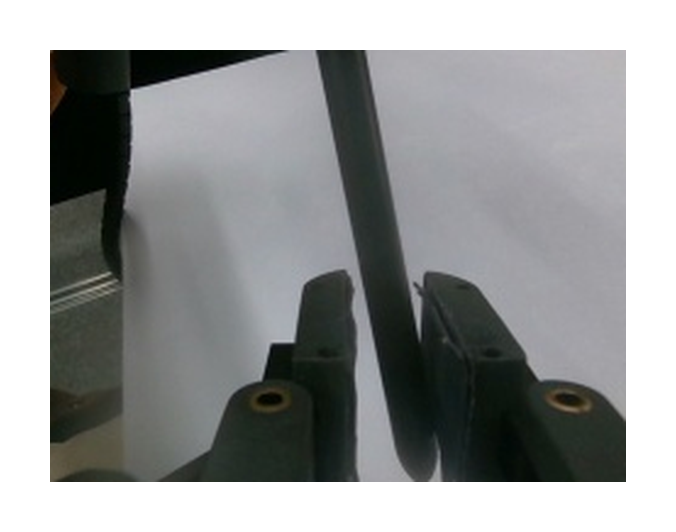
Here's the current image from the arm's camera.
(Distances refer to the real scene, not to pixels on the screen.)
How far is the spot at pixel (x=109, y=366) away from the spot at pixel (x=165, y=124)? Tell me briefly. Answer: 79.8 centimetres or so.
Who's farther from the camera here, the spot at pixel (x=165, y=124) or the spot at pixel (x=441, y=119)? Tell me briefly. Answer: The spot at pixel (x=165, y=124) is farther.
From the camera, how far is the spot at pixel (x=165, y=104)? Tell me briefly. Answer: About 43.5 centimetres from the camera.
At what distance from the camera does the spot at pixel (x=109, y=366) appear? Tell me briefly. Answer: The camera is 106.3 centimetres from the spot at pixel (x=109, y=366).
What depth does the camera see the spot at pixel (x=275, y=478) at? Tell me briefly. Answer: Looks like 5.6 centimetres.
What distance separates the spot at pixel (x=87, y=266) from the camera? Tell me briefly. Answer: Estimated at 129.6 centimetres.
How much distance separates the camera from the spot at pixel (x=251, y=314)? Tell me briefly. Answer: Roughly 24.1 centimetres.
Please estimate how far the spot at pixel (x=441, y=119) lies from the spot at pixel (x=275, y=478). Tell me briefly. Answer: They're about 32.0 centimetres apart.
